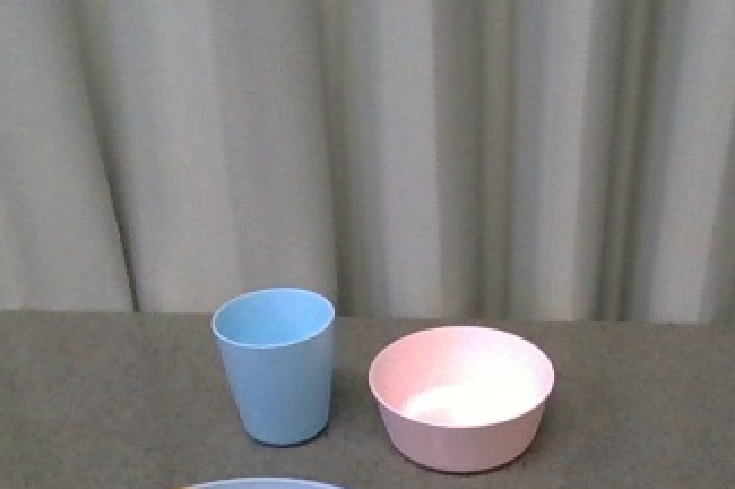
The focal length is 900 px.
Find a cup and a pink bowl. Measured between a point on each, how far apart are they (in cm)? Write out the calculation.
Cup: pixel (286, 358), depth ≈ 54.9 cm
Pink bowl: pixel (460, 392), depth ≈ 63.5 cm
Offset in the image plane ≈ 11.0 cm
Depth offset = 63.5 − 54.9 = 8.6 cm
Straight-line distance = √(offset in the image plane² + depth offset²) = √(11.0² + 8.6²) = 14.0 cm
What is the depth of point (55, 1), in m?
0.629
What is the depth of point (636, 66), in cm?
66.1
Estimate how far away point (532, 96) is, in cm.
67.0
